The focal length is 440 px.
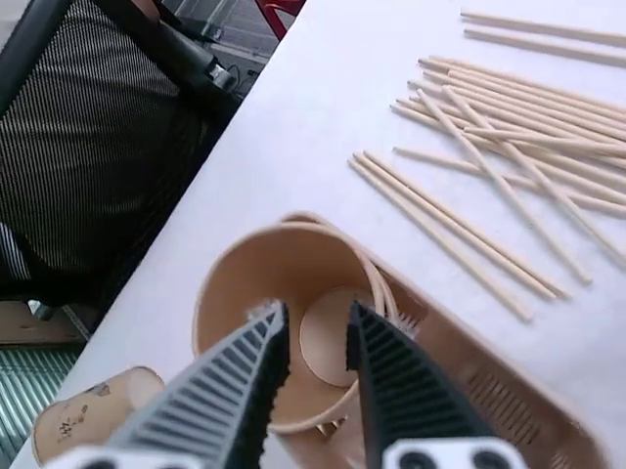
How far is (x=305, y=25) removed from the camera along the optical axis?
39.4cm

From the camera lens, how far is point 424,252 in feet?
1.006

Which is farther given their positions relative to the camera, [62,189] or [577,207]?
[62,189]

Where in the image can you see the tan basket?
(489,414)

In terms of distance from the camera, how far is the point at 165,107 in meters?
0.564

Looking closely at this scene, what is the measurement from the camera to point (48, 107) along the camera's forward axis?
1.566 feet

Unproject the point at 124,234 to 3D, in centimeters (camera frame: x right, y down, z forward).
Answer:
(-24.8, 0.8, 62.2)

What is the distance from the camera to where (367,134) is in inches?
13.58

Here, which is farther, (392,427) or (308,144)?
(308,144)

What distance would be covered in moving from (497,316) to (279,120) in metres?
0.229

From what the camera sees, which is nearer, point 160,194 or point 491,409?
point 491,409

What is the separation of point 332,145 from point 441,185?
0.093 m

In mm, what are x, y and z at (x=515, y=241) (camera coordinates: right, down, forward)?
(135, 8, 284)

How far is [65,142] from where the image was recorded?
50.3 cm

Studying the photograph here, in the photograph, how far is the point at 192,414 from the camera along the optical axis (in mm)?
86

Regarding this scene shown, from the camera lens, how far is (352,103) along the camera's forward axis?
0.356m

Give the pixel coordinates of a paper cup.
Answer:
(308,264)

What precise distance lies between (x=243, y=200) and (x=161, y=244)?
91 millimetres

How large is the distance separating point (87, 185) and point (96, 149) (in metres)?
0.048
